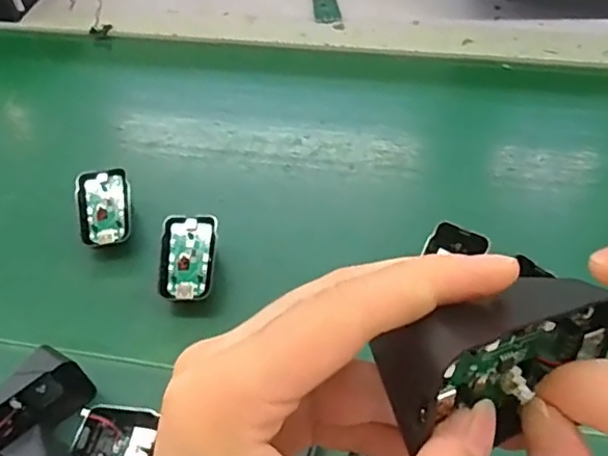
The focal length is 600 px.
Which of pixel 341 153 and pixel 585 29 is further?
pixel 585 29

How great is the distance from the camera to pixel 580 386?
0.476ft

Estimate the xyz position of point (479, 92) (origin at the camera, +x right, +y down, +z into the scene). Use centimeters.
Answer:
(20.5, -15.8, 68.8)

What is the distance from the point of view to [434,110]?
717 millimetres

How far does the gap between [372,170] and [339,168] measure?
0.103 feet

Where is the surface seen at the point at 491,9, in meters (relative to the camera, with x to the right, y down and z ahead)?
(0.223, -0.260, 0.698)

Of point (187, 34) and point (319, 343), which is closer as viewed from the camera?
point (319, 343)

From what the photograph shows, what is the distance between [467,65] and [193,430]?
60.3 cm

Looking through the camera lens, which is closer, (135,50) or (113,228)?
(113,228)

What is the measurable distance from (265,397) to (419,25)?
63.6cm

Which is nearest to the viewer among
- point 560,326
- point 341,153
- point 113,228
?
point 560,326

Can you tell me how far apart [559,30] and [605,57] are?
0.205ft

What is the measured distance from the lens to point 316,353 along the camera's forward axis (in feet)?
0.469

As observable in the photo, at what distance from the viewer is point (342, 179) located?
55.4cm

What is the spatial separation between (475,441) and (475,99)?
606 millimetres

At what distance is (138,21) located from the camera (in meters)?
0.737

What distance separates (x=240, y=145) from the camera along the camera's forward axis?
0.591 metres

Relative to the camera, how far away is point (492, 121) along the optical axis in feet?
2.300

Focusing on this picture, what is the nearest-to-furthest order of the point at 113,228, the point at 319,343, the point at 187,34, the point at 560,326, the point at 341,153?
the point at 319,343 → the point at 560,326 → the point at 113,228 → the point at 341,153 → the point at 187,34

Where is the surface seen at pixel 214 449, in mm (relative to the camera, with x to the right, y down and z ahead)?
(-20, 51, 140)

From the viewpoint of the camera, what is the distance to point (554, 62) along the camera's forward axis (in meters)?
0.633

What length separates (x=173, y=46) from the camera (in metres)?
0.726

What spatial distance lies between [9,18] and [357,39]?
0.435m
